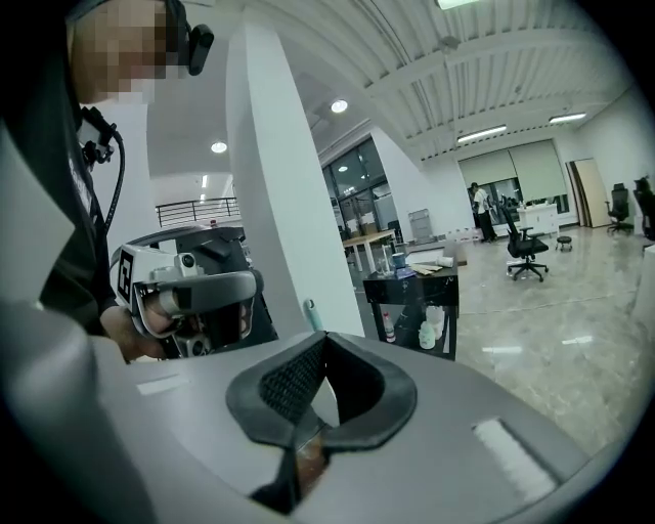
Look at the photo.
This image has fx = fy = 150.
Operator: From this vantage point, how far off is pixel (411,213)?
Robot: 474.6 cm
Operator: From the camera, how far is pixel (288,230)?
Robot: 34.6 cm
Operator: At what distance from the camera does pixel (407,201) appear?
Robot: 475.5 cm
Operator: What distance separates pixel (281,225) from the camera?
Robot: 33.6 cm
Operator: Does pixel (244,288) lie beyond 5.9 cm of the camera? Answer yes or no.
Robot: Yes
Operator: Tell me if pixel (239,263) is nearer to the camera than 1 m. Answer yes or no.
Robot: Yes
